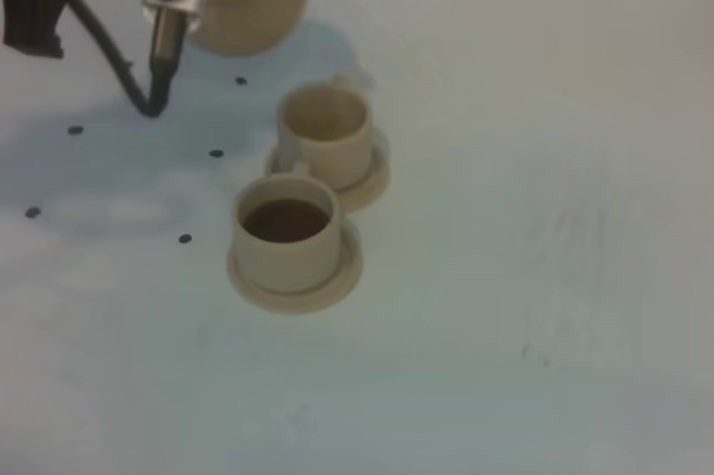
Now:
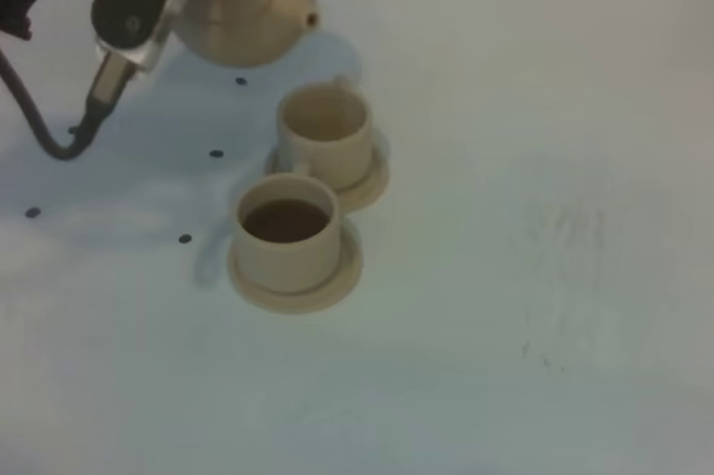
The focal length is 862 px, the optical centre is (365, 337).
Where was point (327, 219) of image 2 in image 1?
[327, 219]
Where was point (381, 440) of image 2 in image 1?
[380, 440]
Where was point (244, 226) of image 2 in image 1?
[244, 226]
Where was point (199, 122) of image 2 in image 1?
[199, 121]
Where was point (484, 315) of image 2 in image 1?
[484, 315]
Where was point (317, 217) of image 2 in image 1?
[317, 217]
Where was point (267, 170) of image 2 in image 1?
[267, 170]
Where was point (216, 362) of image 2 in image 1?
[216, 361]
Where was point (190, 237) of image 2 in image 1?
[190, 237]
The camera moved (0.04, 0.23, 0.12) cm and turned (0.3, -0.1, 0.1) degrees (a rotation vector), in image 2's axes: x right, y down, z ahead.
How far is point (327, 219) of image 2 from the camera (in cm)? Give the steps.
Same point in image 1: (327, 219)
Lens distortion: small
With the camera's turn undone = (327, 219) rotated by (-0.3, 0.1, -0.1) degrees = (328, 224)
Disparity in y = 224 - 219 = 5 px, too small to triangulate
Estimated depth ~ 43.6 cm
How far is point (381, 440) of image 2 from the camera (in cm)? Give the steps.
Same point in image 1: (380, 440)
Lens distortion: small
With the camera's turn undone = (380, 440) rotated by (-0.3, 0.1, -0.1) degrees = (382, 445)
Disparity in y = 445 - 440 = 5 px, too small to triangulate
Estimated depth ~ 40.4 cm
